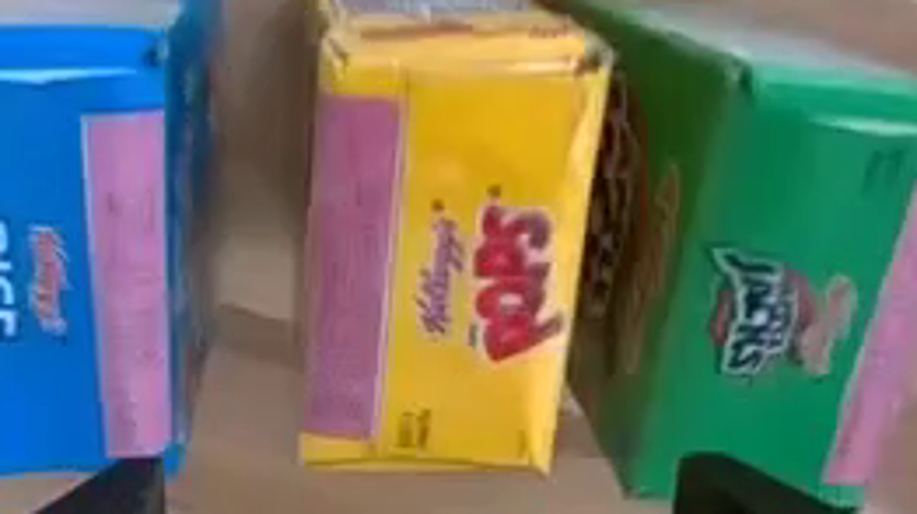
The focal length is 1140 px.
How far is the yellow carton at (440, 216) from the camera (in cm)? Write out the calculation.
Real size ≈ 4.1 cm
Endpoints: (312, 214), (584, 219)
Size in pixels = √((584 - 312)² + (219 - 214)²) = 272 px
Depth = focal length · real size / size in pixels = 1140 · 4.1 / 272 = 17.2 cm
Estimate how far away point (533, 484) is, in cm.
32.9
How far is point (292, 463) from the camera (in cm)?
32.5
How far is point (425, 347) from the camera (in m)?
0.18
